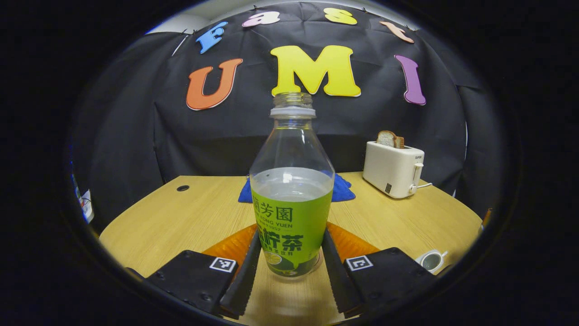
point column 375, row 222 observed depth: 9 inches
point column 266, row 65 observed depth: 17 inches
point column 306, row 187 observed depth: 3 inches
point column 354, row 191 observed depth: 15 inches
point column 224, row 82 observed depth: 18 inches
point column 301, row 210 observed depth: 3 inches
